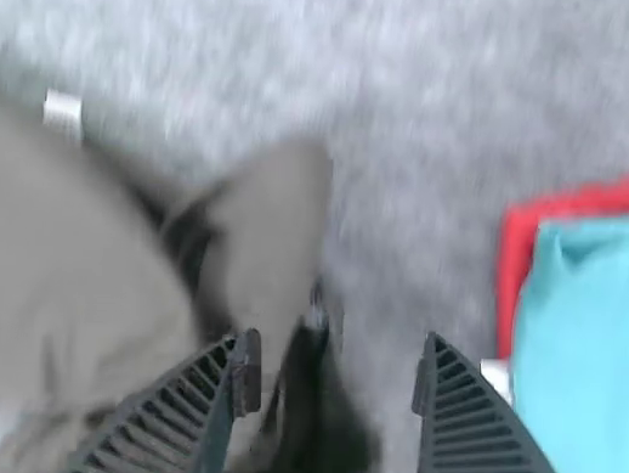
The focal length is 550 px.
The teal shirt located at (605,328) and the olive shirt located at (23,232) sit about 0.224 meters from each other.
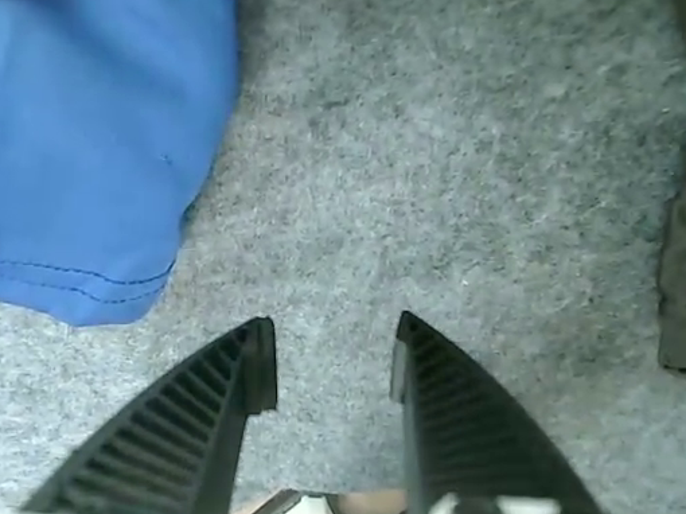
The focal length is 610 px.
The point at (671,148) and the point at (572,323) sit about 0.066 meters from each other.
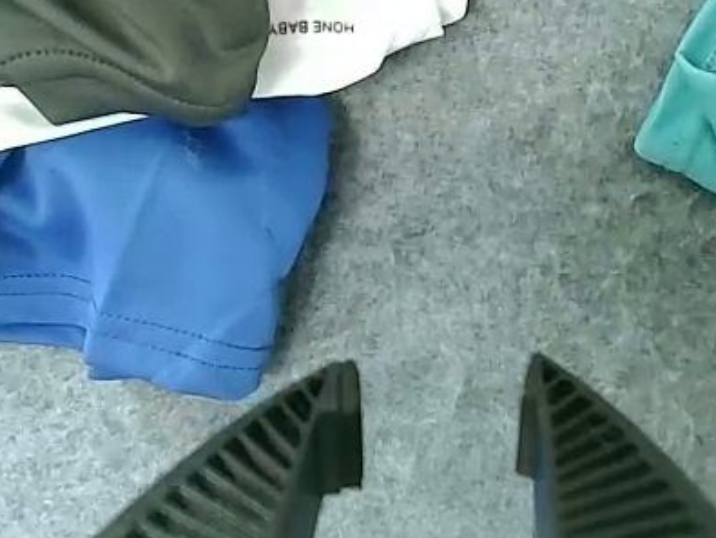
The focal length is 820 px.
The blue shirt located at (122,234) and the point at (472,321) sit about 0.111 meters from each other.
